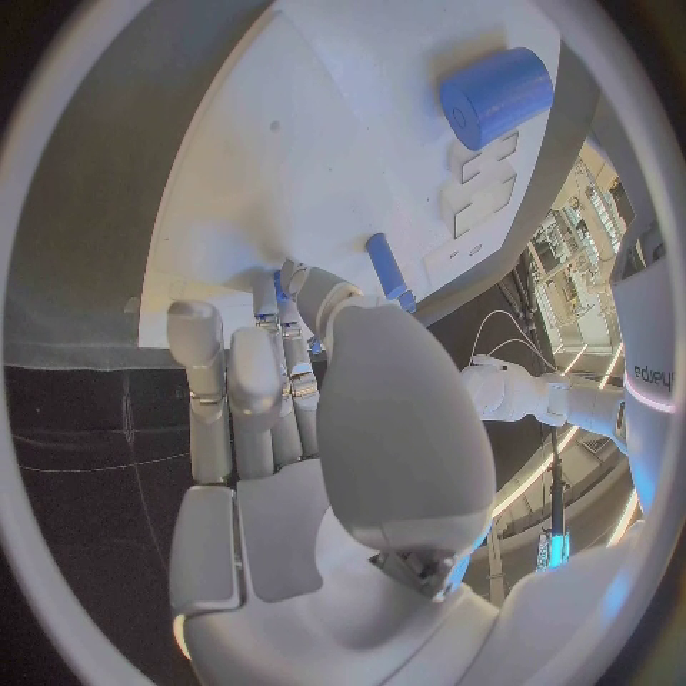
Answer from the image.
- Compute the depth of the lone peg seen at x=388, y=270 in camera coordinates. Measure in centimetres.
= 12.8
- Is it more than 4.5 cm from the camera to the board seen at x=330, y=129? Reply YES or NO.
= YES.
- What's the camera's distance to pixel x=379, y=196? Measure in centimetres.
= 11.6
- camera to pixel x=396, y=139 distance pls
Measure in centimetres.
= 8.2
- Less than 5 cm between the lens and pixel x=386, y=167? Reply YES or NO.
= NO.
